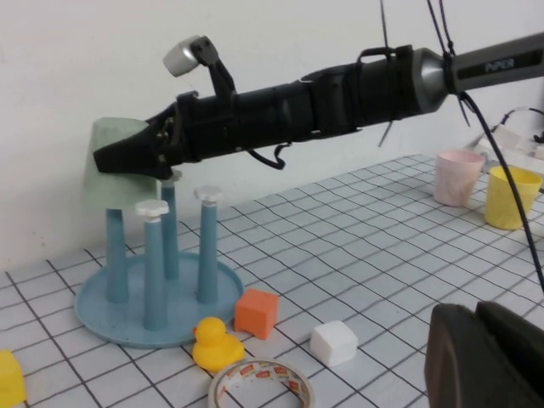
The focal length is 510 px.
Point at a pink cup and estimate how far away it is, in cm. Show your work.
Location: (457, 177)
Edge pixels: (436, 170), (475, 183)
Span in pixels = √((475 - 436)² + (183 - 170)²) = 41 px
Real span ≈ 7.4 cm
Distance from the camera = focal length · real span / span in pixels = 510 · 7.4 / 41 = 92.0 cm
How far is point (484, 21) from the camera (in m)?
1.223
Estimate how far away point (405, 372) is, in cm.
53.3
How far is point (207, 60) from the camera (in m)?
0.457
